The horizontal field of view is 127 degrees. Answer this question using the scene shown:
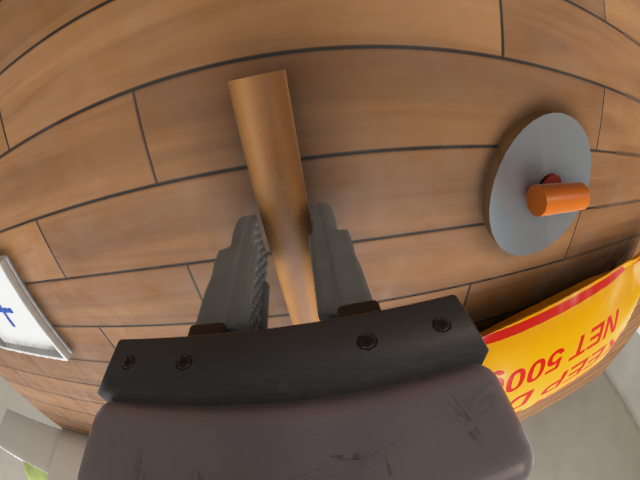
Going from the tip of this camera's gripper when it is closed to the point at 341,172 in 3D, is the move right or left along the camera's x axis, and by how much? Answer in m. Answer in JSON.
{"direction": "right", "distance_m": 0.030}

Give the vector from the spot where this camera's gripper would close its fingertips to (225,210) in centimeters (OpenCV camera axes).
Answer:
(-4.1, -1.4, 1.7)

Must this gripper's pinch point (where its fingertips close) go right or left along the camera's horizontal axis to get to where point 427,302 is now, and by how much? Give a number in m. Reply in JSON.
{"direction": "right", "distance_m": 0.043}

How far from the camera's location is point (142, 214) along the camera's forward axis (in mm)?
164

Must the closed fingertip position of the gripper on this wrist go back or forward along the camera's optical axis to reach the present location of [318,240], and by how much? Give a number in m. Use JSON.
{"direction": "back", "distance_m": 0.037}

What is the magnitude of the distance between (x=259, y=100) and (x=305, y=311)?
0.12m

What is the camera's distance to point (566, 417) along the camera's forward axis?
1.31m

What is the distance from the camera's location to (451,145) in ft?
0.53

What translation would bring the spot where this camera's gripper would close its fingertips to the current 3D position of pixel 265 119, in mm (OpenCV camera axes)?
(-6, -46, -41)

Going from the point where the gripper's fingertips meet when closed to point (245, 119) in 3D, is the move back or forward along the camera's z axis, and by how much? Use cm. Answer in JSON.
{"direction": "back", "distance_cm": 4.0}

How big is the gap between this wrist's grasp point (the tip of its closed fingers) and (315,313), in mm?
61

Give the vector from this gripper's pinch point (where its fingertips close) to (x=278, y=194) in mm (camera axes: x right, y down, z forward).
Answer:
(-2, -17, -21)

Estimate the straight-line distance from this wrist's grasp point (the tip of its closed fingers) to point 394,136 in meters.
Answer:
0.08

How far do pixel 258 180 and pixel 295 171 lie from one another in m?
0.02

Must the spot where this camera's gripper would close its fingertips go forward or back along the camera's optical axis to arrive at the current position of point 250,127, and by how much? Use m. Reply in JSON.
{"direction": "back", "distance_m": 0.038}

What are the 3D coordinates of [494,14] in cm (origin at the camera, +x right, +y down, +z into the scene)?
(10.6, -13.6, 11.5)

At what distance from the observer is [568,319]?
21.6 centimetres

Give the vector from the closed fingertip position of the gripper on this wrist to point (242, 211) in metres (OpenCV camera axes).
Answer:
(-0.030, -0.013, 0.019)

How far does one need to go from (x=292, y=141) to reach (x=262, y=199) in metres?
0.03

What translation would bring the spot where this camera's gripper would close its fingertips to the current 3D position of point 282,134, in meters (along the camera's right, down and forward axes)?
(0.001, -0.042, -0.034)
